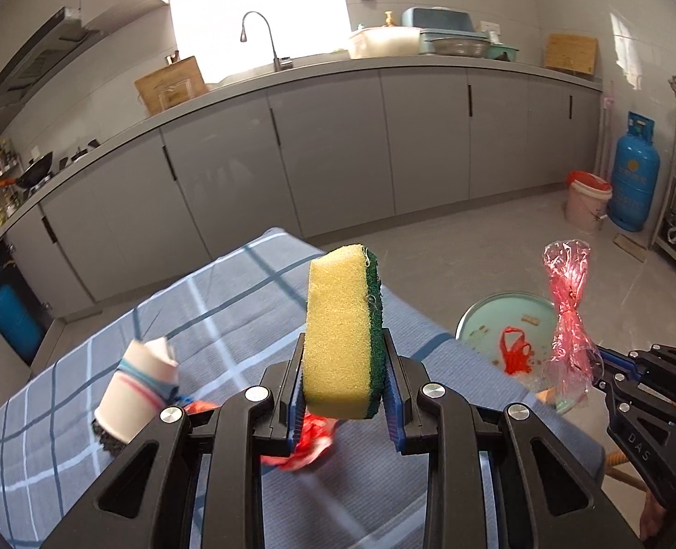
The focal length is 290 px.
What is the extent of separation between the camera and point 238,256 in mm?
428

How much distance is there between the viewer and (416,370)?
9.0 cm

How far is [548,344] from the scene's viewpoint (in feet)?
1.287

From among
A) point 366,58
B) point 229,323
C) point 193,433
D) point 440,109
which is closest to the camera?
point 193,433

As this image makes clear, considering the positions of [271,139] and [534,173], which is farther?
[534,173]

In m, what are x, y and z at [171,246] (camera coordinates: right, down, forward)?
(-0.732, -0.118, 1.110)

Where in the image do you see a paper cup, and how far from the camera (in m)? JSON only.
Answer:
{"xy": [135, 390], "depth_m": 0.182}

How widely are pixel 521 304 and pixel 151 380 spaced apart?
0.509 m

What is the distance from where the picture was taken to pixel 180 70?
3.239 feet

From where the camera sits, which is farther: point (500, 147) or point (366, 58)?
point (500, 147)

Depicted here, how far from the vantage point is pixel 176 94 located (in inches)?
41.53

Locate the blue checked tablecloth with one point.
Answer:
(66, 428)

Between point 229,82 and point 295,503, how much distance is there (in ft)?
5.426

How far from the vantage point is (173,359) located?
10.81 inches

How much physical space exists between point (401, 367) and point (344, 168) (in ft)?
3.587

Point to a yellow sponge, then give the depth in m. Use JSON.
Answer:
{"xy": [342, 330], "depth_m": 0.101}

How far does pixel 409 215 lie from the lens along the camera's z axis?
1.284 metres

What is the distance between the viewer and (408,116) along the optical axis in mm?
996

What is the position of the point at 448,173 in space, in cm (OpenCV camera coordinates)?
(50.3, -46.0, 118.3)

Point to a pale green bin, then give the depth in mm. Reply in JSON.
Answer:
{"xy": [498, 321], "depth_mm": 436}

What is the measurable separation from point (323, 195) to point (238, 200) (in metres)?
0.348
